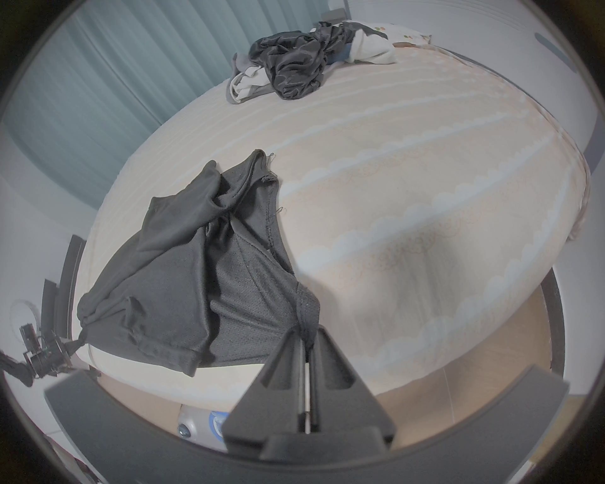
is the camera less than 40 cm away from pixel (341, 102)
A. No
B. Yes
B
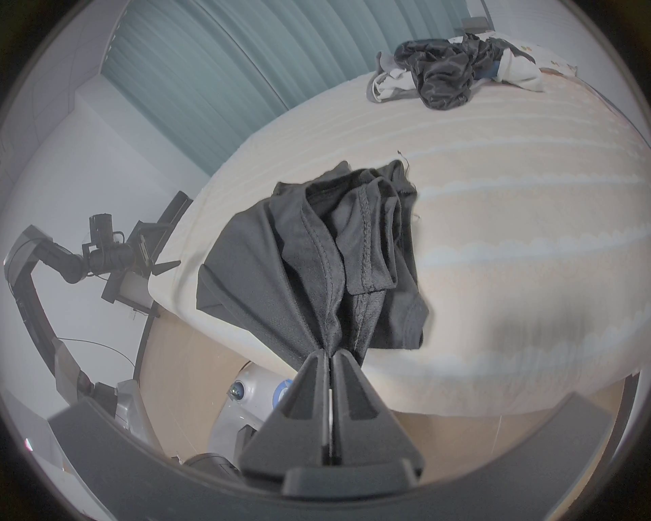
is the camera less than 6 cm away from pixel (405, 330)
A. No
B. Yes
A
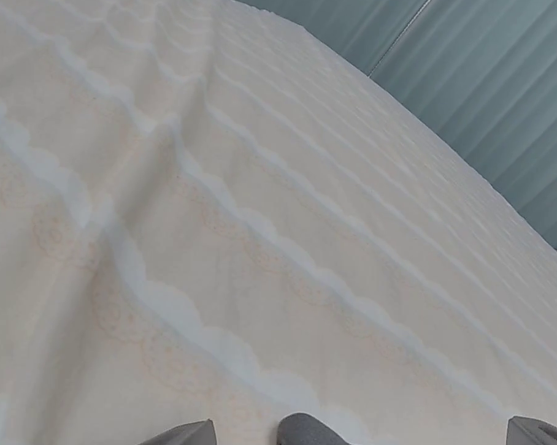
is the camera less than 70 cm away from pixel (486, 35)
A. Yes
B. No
B
